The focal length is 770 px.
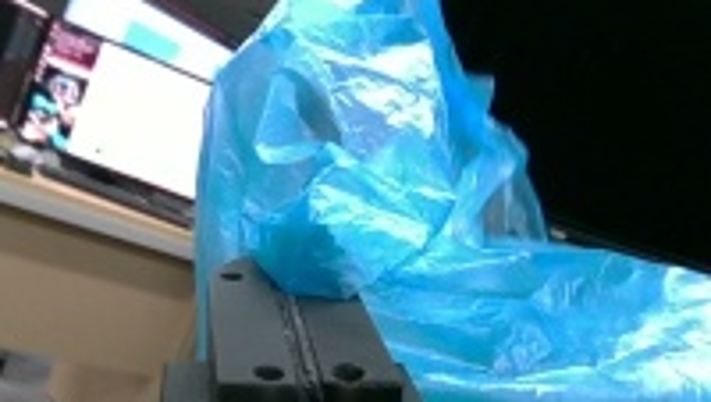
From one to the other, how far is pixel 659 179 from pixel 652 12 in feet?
1.068

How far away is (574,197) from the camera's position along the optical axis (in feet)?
4.967

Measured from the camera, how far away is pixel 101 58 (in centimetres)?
214.6

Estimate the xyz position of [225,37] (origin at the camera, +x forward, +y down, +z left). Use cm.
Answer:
(531.1, -111.0, 89.6)

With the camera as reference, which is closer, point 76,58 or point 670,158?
point 670,158

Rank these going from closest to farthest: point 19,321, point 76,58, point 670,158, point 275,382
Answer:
point 275,382
point 670,158
point 19,321
point 76,58

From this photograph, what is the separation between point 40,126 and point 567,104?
1.370 metres

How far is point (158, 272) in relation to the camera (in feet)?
6.423

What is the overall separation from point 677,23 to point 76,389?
1.877 metres

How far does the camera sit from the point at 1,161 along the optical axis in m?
1.707

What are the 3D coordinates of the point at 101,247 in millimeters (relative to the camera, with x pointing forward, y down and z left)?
(1814, 110, 620)

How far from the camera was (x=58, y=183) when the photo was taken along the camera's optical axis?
1821 millimetres

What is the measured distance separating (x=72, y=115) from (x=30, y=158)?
26.5 cm

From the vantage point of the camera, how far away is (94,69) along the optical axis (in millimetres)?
2138

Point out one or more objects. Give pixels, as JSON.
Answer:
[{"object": "blue film", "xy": [378, 208]}]

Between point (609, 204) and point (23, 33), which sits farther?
point (23, 33)

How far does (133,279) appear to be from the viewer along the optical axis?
6.266 feet

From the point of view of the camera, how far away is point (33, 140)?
6.826 feet
